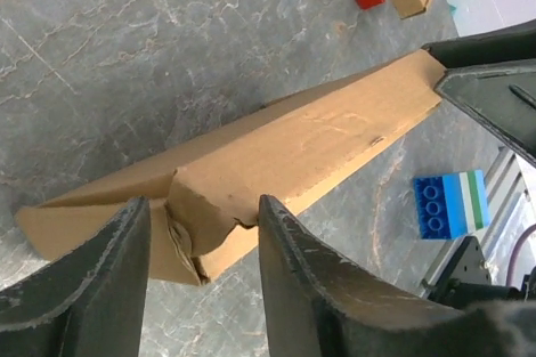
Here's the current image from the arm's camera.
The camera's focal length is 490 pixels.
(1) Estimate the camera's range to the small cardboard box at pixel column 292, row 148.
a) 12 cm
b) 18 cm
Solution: b) 18 cm
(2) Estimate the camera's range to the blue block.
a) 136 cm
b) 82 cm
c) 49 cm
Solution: c) 49 cm
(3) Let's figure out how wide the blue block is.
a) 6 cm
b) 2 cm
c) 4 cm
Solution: a) 6 cm
